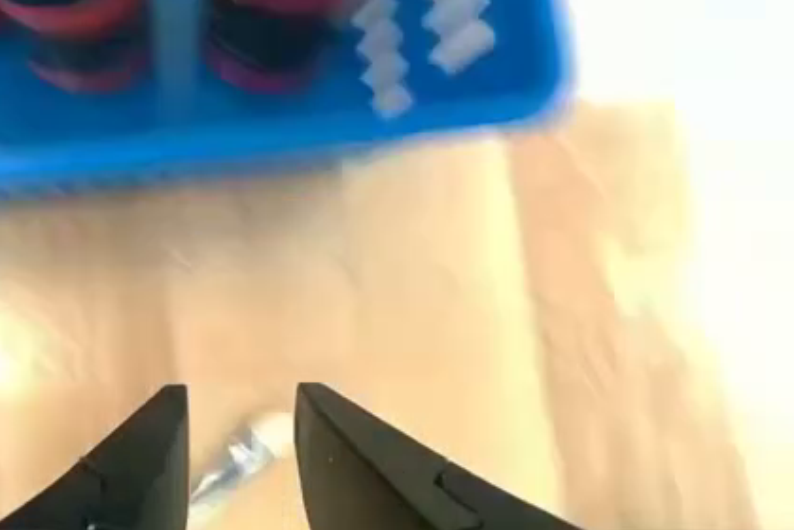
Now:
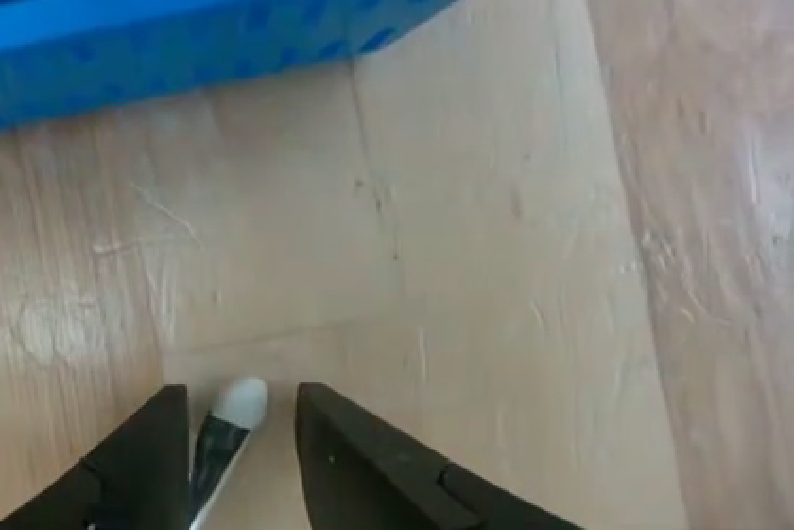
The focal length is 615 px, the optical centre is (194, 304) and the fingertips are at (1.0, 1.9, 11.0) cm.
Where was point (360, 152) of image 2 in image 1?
[340, 237]
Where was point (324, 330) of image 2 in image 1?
[302, 362]
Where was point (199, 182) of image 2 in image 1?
[217, 248]
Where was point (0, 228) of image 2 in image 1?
[55, 271]
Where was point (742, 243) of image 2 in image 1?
[606, 321]
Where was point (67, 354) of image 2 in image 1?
[99, 372]
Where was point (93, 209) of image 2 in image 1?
[131, 261]
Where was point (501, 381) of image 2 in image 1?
[436, 413]
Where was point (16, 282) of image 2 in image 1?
[64, 314]
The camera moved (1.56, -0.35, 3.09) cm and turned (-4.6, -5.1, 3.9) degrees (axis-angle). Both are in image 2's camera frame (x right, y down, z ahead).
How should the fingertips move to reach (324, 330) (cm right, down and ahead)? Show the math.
Match in image 1: (302, 362)
Lens distortion: small
With the camera's turn undone = (302, 362) rotated by (4.6, 5.1, -3.9) degrees = (361, 304)
Parallax in x = 361 - 324 = 37 px
Pixels from centre = 361 - 194 = 167 px
Depth = (focal length * move right - pixels from centre * move ahead) / parallax = (615 * 1.56 - 167 * 3.09) / 37 = (959.4 - 516.03) / 37 = 443.37 / 37 = 12.0 cm
Right of the camera = (x - centre x) * depth / focal length = (324 - 194) * 12.0 / 615 = 2.5 cm
Down from the camera = (y - centre y) * depth / focal length = (330 - 304) * 12.0 / 615 = 0.5 cm
From the fingertips = (right, down, depth) - fingertips = (2.5, 0.5, 12.0) - (1.0, 1.9, 11.0) = (1.5, -1.4, 1.0) cm
Between the fingers? maybe
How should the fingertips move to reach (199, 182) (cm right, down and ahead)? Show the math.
Match in image 1: (217, 248)
Lens distortion: small
With the camera's turn undone = (217, 248) rotated by (4.6, 5.1, -3.9) degrees = (267, 194)
Parallax in x = 267 - 199 = 68 px
Pixels from centre = 267 - 194 = 73 px
Depth = (focal length * move right - pixels from centre * move ahead) / parallax = (615 * 1.56 - 73 * 3.09) / 68 = (959.4 - 225.57) / 68 = 733.83 / 68 = 10.8 cm
Right of the camera = (x - centre x) * depth / focal length = (199 - 194) * 10.8 / 615 = 0.1 cm
Down from the camera = (y - centre y) * depth / focal length = (182 - 304) * 10.8 / 615 = -2.1 cm
From the fingertips = (right, down, depth) - fingertips = (0.1, -2.1, 10.8) - (1.0, 1.9, 11.0) = (-0.9, -4.0, -0.2) cm
Between the fingers? no
